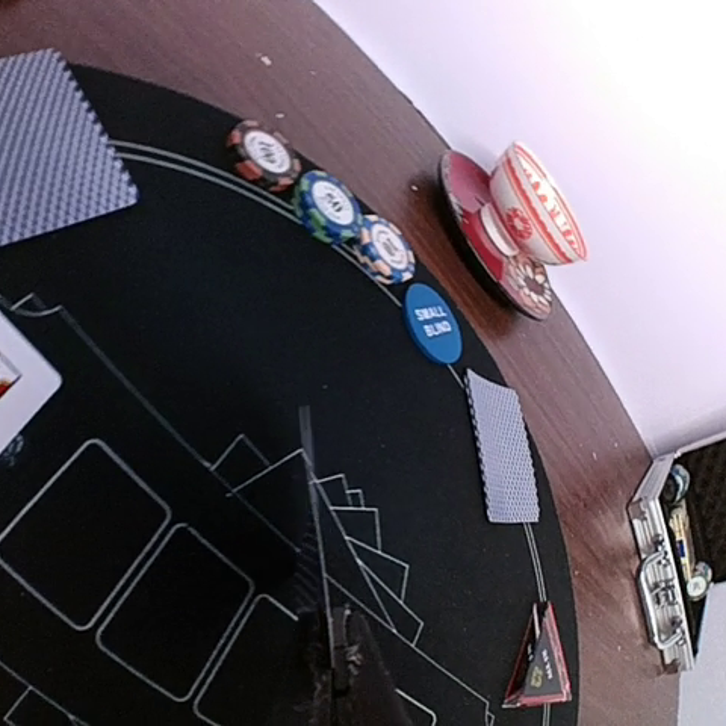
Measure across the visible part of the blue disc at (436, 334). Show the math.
True size ≈ 4.9 cm
Opposite edges: (412, 284), (451, 363)
Apparent size = sqrt((451 - 412)^2 + (363 - 284)^2) = 88 px
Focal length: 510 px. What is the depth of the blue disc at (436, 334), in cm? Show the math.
Distance = focal length * true size / apparent size = 510 * 4.9 / 88 = 28.4 cm
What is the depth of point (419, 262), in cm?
30.5
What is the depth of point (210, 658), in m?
0.130
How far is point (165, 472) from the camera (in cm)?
14.6
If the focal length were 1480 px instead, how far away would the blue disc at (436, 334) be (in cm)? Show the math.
Distance = focal length * true size / apparent size = 1480 * 4.9 / 88 = 82.4 cm
